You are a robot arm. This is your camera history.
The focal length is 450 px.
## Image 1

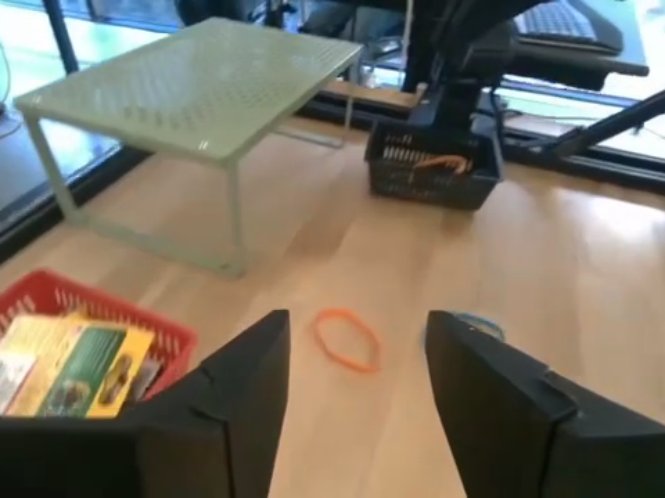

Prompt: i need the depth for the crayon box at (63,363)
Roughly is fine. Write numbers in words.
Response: Two hundred seventy-seven millimetres

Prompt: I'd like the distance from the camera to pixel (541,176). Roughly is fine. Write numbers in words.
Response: Six hundred sixteen millimetres

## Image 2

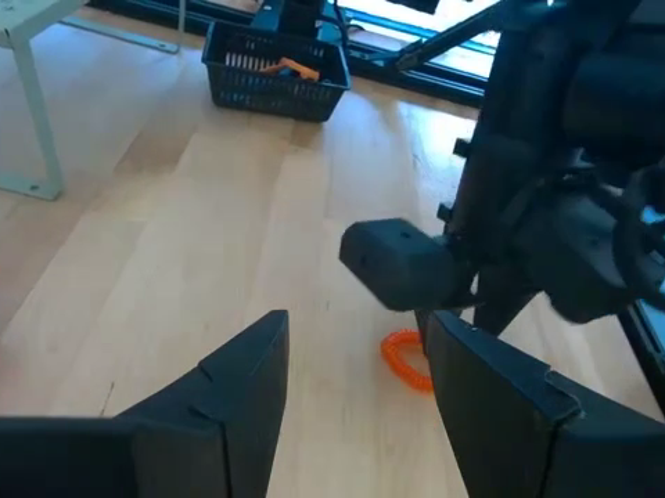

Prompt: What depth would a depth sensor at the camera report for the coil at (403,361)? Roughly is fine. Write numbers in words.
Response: Three hundred seventeen millimetres

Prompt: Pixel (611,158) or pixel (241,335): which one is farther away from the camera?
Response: Pixel (611,158)

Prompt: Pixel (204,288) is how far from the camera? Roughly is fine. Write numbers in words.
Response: Three hundred twenty-two millimetres

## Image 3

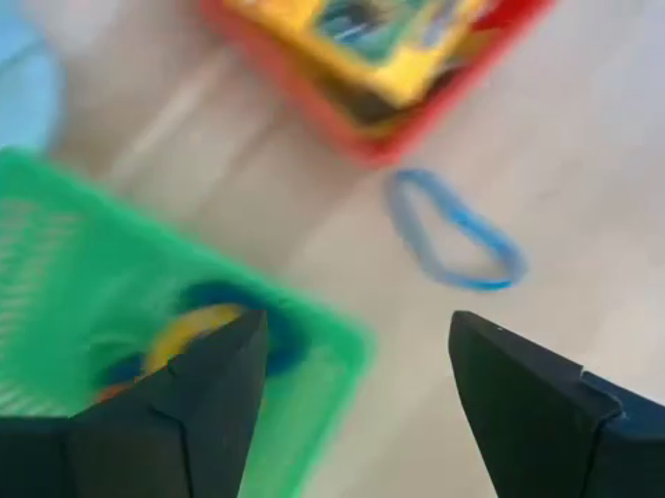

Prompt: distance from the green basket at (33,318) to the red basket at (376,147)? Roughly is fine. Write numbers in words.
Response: One hundred seventy-two millimetres

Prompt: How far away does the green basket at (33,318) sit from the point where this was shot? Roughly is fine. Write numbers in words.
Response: Two hundred millimetres

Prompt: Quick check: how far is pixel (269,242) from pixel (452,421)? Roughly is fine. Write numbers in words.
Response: One hundred twenty-five millimetres

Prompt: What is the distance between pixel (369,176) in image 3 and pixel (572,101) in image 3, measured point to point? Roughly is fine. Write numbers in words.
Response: One hundred ten millimetres

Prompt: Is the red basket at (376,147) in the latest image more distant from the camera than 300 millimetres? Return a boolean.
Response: False

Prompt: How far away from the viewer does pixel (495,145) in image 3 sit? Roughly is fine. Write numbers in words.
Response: Two hundred twenty-five millimetres

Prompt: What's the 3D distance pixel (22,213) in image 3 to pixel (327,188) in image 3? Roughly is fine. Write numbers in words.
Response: One hundred twenty-nine millimetres

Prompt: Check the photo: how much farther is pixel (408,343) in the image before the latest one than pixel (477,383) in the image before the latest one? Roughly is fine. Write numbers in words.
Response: Two hundred fifty-three millimetres

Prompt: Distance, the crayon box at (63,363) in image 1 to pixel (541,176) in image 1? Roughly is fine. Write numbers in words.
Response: Five hundred ninety-one millimetres

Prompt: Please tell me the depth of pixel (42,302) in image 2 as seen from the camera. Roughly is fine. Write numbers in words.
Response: Two hundred eighty-one millimetres

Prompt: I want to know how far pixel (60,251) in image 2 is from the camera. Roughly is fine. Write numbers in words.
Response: Three hundred eleven millimetres

